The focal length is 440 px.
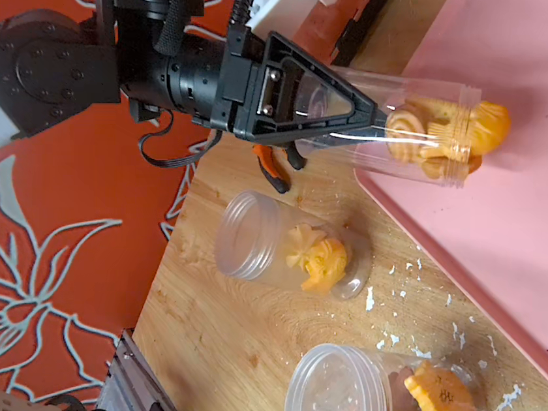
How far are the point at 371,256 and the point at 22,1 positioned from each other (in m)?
0.60

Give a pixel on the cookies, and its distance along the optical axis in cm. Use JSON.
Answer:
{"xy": [452, 134], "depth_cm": 27.0}

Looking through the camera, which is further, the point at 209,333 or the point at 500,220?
the point at 209,333

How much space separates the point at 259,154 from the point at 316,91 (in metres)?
0.29

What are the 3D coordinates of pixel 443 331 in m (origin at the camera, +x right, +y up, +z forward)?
(0.128, -0.089, 0.309)

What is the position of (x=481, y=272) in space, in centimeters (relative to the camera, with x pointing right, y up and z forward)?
(15.1, -4.5, 29.4)

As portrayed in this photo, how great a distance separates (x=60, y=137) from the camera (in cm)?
74.3

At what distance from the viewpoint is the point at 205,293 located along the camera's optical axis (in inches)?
25.03

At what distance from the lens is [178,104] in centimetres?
35.7

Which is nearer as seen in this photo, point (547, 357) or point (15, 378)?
point (547, 357)

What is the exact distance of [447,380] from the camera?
258 mm

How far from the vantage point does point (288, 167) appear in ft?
1.83

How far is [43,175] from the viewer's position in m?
0.74

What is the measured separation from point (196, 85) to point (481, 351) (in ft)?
0.88

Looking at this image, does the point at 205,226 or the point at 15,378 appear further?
the point at 15,378

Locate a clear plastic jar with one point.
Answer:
(404,130)

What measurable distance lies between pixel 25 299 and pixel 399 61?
2.109ft

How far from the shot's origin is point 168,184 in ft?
2.71

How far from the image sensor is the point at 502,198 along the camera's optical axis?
296mm
